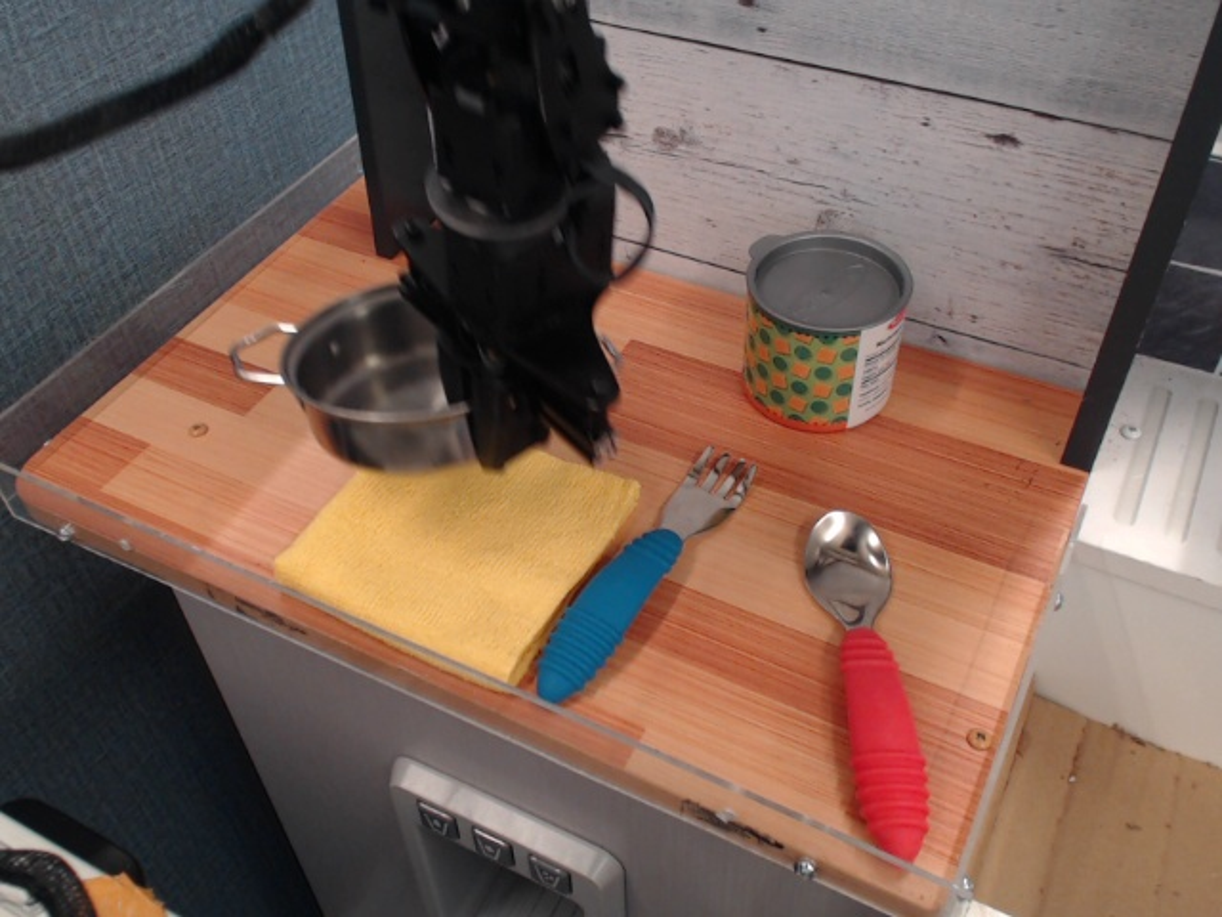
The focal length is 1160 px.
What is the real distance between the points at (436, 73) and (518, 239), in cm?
4.8
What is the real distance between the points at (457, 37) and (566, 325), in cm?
9.0
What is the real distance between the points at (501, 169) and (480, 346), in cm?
8.4
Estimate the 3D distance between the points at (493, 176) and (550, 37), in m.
0.049
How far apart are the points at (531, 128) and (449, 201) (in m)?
0.035
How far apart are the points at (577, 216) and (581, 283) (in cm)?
2.8
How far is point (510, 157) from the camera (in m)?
0.302
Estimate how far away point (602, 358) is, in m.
0.349
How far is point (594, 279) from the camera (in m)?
0.366
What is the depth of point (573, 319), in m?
0.359
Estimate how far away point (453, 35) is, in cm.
31.0
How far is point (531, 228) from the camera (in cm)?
31.8
